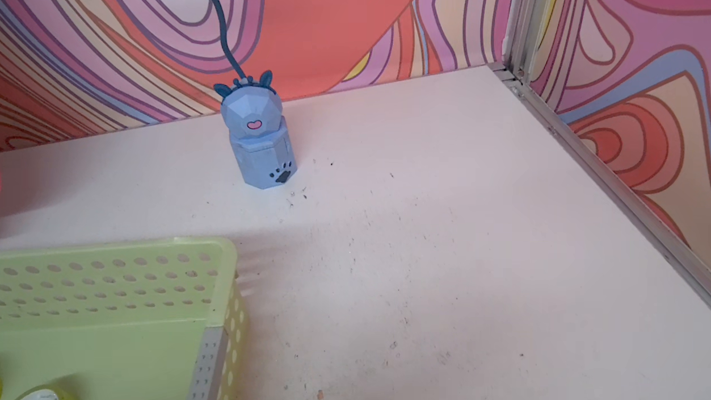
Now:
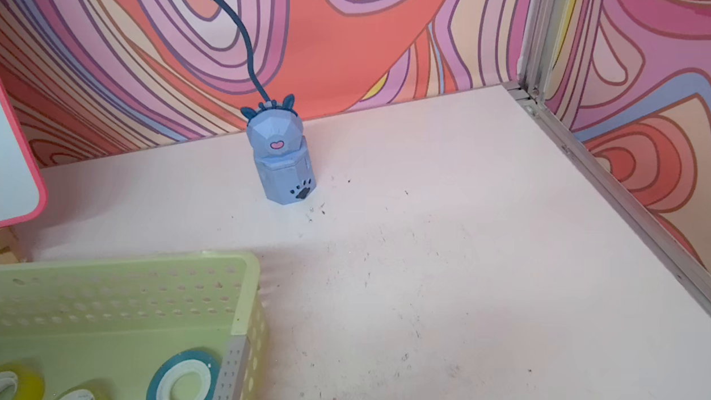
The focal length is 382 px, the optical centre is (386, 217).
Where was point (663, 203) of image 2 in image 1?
[649, 184]
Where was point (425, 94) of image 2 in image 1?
[409, 74]
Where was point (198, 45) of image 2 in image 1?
[167, 19]
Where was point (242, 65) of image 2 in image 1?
[215, 41]
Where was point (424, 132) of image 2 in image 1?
[408, 113]
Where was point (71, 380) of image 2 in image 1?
[32, 380]
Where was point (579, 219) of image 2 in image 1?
[567, 200]
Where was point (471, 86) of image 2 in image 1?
[456, 66]
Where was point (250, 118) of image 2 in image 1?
[225, 96]
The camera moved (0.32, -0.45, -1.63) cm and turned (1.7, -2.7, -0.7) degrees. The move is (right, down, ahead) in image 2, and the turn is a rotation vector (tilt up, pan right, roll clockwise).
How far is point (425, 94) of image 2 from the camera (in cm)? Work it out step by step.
Same point in image 1: (409, 74)
Lens distortion: small, but non-square pixels can throw off triangulation
Depth by eye ≈ 63.8 cm
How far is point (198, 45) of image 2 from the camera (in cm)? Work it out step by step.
Same point in image 1: (167, 19)
Lens distortion: small, but non-square pixels can throw off triangulation
Depth by eye ≈ 51.3 cm
